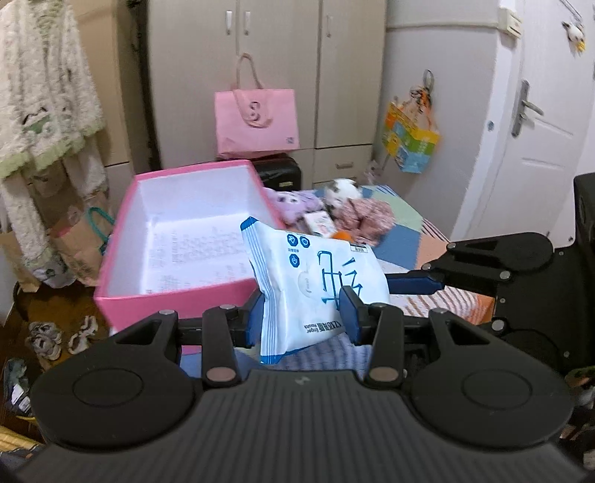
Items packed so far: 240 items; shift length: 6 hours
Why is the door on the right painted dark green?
The door on the right isn't dark green; it's white.
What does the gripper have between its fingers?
a white and blue plastic packet
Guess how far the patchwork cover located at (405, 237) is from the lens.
47.9cm.
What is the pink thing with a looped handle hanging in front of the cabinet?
a pink bag
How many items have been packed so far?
So far, 240 items have been packed.
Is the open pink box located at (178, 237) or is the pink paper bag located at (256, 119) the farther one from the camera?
The pink paper bag.
